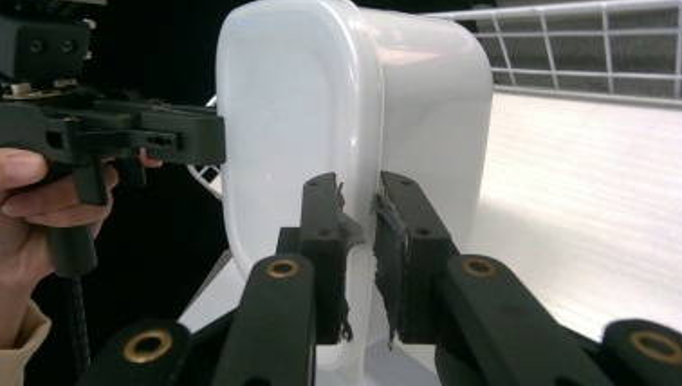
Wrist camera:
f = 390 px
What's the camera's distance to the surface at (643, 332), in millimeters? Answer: 58 millimeters
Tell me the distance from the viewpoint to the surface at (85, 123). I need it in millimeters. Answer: 172 millimeters
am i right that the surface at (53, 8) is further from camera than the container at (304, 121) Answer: Yes
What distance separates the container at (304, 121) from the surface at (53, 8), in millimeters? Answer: 168 millimeters
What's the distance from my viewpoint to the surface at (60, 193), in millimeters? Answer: 198 millimeters
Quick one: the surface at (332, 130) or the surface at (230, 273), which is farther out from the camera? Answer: The surface at (230, 273)
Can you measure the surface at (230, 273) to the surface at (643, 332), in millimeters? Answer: 563 millimeters
